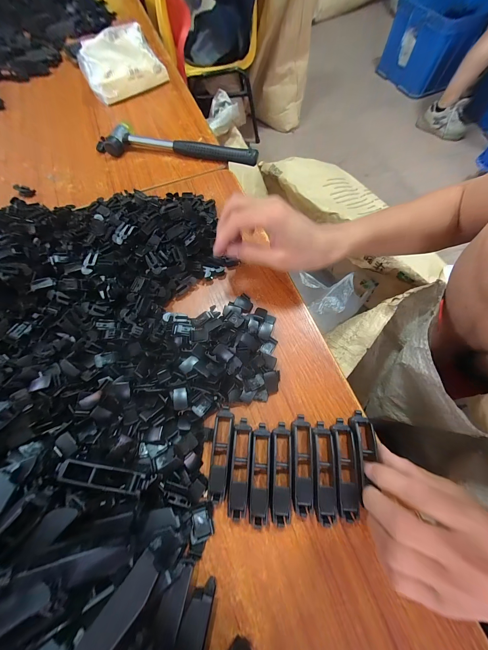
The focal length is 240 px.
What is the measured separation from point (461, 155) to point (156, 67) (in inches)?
56.83

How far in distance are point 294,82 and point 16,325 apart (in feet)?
5.328

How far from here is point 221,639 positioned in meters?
0.180

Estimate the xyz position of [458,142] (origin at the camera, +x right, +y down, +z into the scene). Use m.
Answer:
(1.114, -0.951, 1.269)

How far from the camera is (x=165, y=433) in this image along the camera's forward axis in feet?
0.703

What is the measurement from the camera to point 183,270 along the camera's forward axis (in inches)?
11.00

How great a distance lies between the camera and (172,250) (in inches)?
10.95

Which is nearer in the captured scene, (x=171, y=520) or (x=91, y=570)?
(x=91, y=570)

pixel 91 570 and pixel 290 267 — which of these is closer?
pixel 91 570

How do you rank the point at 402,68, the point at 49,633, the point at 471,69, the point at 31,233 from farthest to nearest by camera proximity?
the point at 402,68
the point at 471,69
the point at 31,233
the point at 49,633

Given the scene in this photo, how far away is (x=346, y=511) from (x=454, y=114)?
196.2cm

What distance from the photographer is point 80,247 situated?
0.270m

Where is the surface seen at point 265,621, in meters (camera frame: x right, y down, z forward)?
(0.016, 0.221, 0.182)

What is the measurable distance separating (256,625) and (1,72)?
3.159 ft

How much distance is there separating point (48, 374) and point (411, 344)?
404 mm

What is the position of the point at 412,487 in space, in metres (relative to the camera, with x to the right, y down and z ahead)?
(0.114, 0.110, 0.165)

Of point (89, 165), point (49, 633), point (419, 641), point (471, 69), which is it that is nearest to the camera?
point (49, 633)

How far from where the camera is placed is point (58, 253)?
263 mm

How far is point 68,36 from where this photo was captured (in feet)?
1.815

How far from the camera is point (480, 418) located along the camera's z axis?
0.905 ft

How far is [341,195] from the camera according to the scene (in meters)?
0.788

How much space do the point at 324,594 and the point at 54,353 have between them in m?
0.309

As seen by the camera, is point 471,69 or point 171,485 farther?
point 471,69
